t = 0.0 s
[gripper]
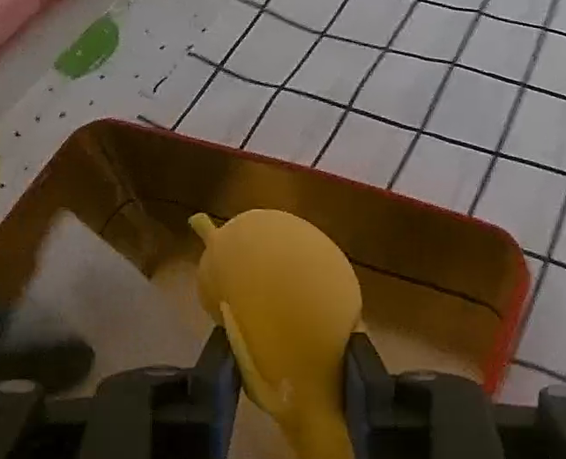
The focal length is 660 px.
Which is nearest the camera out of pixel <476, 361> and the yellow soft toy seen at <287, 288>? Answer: The yellow soft toy seen at <287, 288>.
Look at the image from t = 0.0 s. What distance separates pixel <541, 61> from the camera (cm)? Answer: Approximately 31.6 cm.
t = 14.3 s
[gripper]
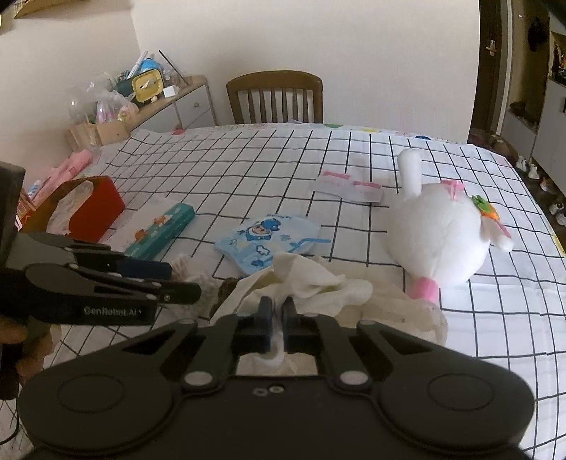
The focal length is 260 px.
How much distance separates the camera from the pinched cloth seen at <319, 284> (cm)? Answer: Approximately 14.2 cm.
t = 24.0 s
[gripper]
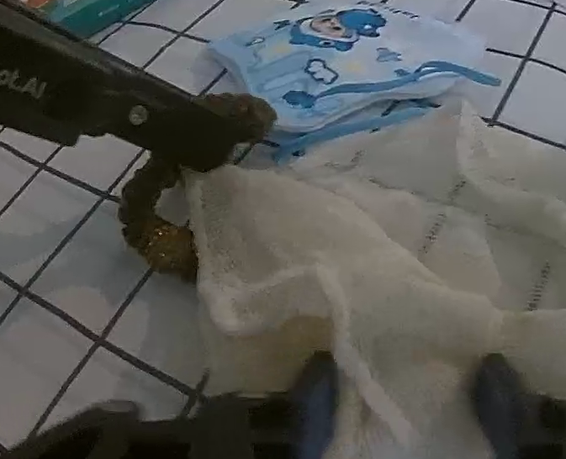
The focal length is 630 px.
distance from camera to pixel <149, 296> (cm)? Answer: Approximately 19.7 cm.
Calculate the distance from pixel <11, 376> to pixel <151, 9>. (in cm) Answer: Approximately 20.1 cm.
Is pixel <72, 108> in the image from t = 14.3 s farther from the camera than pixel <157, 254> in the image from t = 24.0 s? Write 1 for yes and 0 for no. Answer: 1
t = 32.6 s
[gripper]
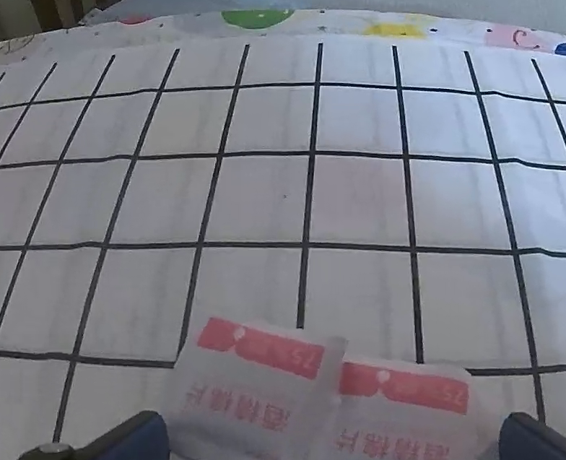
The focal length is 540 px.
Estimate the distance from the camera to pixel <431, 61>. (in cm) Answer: Approximately 25.7 cm.
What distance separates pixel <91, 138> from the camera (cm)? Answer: Approximately 23.8 cm.
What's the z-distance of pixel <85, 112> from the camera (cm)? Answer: Approximately 25.2 cm.
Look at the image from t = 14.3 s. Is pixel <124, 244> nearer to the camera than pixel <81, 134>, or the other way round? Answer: Pixel <124, 244>.
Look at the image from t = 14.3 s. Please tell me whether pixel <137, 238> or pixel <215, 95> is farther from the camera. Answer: Pixel <215, 95>.
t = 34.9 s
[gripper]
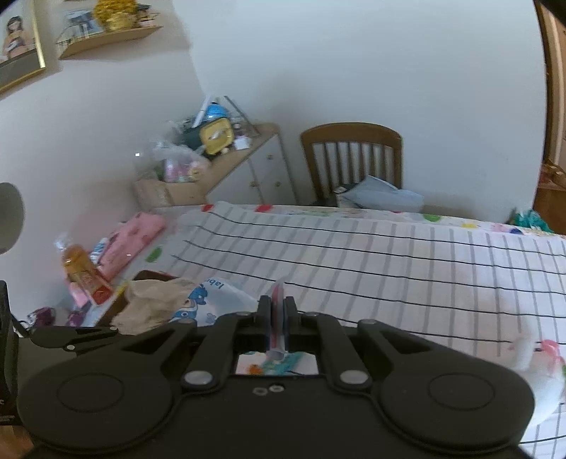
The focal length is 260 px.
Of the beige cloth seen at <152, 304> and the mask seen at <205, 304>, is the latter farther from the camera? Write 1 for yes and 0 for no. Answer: 0
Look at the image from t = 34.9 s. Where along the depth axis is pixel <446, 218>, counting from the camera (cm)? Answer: Approximately 43.7 cm.
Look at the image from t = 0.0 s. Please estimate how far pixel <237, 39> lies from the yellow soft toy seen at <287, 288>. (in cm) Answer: Approximately 24.1 cm.
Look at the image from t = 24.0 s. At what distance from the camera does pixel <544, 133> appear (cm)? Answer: Approximately 22.0 cm.
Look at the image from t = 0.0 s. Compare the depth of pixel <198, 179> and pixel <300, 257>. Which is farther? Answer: Pixel <198, 179>.
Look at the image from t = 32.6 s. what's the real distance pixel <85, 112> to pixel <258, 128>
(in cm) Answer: Approximately 9.1 cm.
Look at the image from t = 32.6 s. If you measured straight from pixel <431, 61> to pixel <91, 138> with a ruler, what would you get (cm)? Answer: Approximately 16.9 cm.
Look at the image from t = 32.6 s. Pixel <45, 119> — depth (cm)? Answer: Approximately 25.3 cm.
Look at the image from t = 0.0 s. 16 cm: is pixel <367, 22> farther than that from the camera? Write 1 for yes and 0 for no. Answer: 1
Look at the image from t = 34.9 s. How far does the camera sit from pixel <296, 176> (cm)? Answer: Approximately 129.6 cm.
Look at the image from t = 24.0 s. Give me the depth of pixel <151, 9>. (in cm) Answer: Approximately 30.7 cm.
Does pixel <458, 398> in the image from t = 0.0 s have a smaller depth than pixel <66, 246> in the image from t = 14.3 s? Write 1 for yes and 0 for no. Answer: 1
